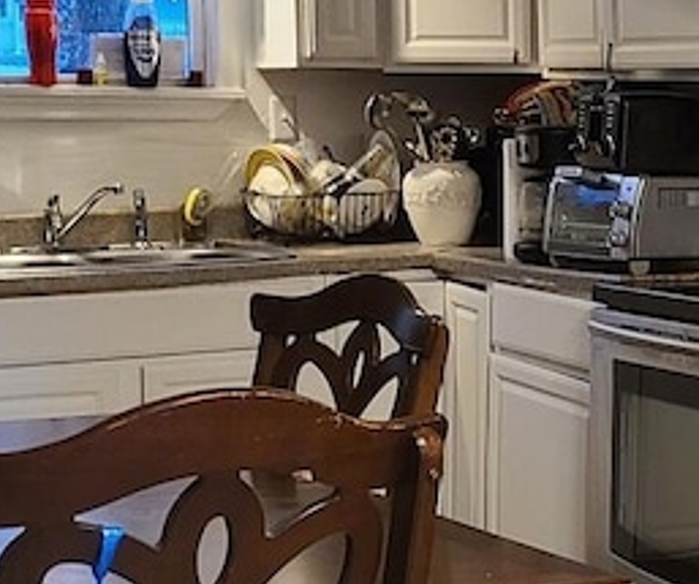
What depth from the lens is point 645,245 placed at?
12.6ft

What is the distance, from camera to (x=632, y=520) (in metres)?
3.64

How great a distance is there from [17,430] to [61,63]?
2240mm

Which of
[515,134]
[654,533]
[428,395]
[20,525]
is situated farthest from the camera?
[515,134]

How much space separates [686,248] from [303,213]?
1108 millimetres

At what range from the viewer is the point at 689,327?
3.42 m

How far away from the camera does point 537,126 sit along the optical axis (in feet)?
13.8

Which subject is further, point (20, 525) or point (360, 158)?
point (360, 158)

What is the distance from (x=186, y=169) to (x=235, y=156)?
145mm

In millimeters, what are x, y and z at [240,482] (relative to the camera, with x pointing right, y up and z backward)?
(-88, -154, -1426)

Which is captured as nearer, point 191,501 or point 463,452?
point 191,501

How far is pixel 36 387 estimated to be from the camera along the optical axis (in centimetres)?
386

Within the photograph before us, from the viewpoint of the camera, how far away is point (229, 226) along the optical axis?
4.70m

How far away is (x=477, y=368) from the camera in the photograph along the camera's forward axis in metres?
4.24

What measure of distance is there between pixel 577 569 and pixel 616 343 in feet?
6.07

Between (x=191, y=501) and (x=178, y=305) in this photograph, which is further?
(x=178, y=305)

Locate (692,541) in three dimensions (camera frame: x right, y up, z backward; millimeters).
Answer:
(670, -489, -3466)

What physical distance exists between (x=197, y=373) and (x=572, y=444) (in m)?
0.88

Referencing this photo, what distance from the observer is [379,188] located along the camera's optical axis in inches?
183

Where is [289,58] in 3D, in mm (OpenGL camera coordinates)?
(-156, 610, -4563)

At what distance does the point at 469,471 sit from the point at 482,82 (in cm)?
124

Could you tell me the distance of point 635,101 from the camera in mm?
3870

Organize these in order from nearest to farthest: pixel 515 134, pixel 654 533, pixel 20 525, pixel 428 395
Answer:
pixel 20 525
pixel 428 395
pixel 654 533
pixel 515 134
